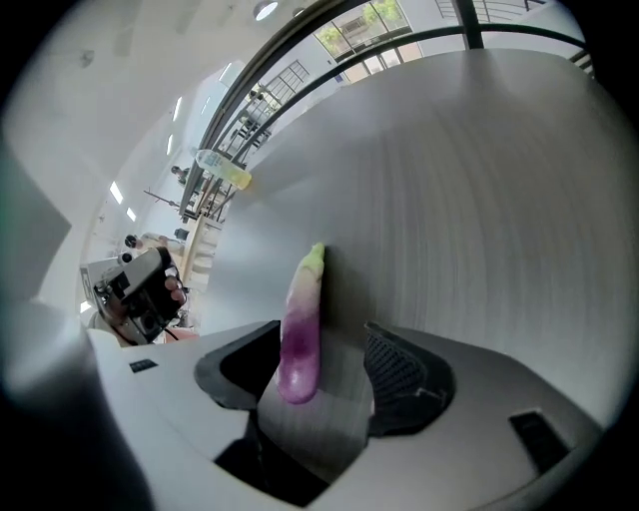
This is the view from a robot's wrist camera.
depth at pixel column 191, row 183 = 101.8 cm
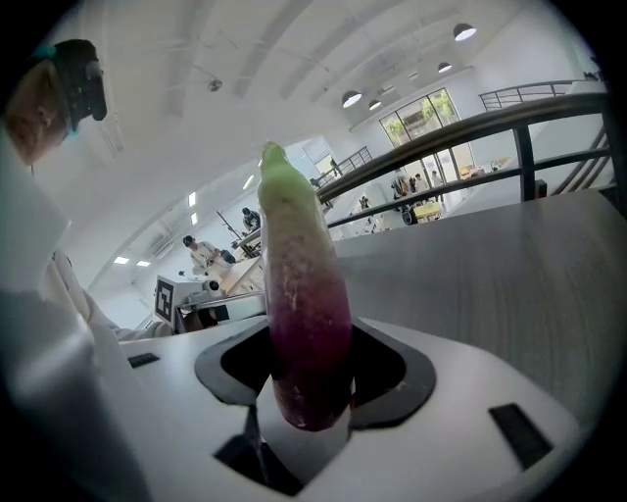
depth at pixel column 220, row 152 = 218.3 cm
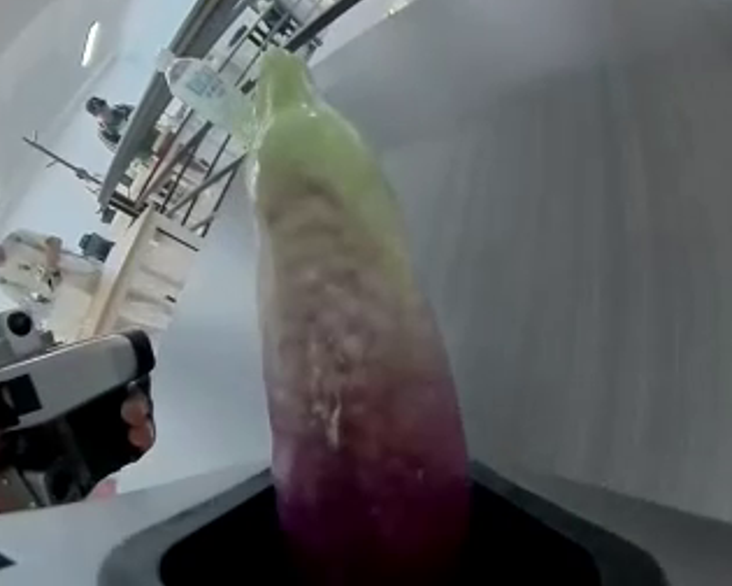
depth at pixel column 561, row 77 = 20.3 cm
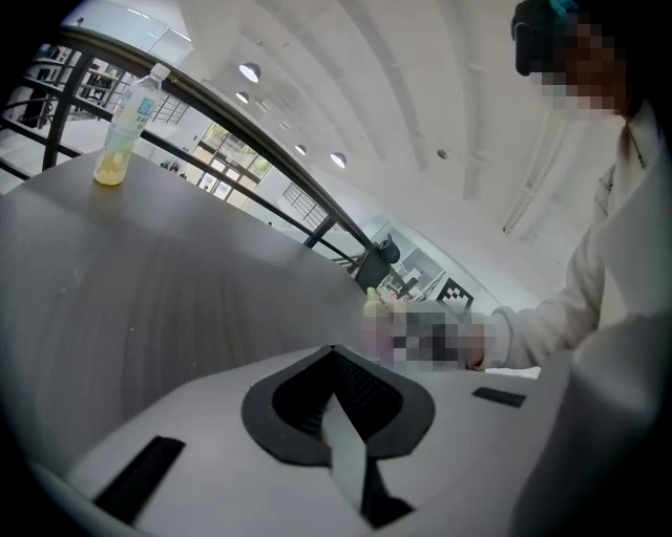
depth at pixel column 352, row 201 = 494.0 cm
